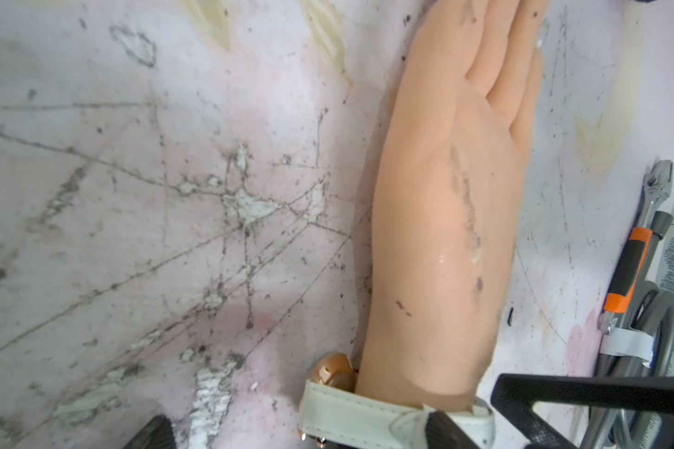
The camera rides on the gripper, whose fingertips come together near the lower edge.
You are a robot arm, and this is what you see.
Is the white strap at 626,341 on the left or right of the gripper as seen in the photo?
Right
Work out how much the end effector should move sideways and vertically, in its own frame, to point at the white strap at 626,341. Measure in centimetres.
Right 33.5 centimetres; down 12.8 centimetres
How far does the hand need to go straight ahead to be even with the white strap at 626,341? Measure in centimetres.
18.5 centimetres
